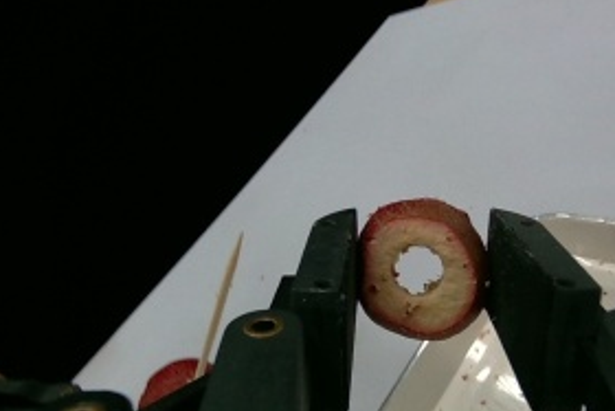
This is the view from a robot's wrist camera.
Which way, left or right, should the robot turn its wrist to bring the slice @ (422, 223) to the middle of the picture?

right

If you push the slice @ (422, 223) toward the centre of the photo, on which side of it are you, right or left?

right

